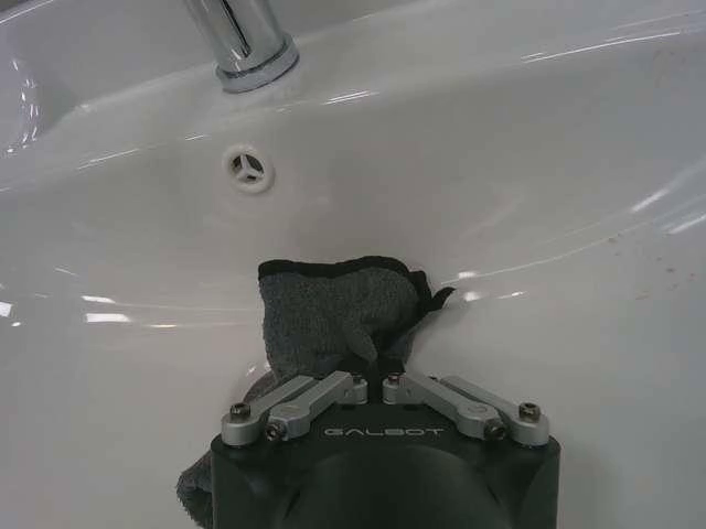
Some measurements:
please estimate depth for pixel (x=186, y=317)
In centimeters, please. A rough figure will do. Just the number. 30
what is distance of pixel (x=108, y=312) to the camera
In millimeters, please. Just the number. 311
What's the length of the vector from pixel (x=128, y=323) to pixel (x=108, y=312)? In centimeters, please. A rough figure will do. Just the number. 2
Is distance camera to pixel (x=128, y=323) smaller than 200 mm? no
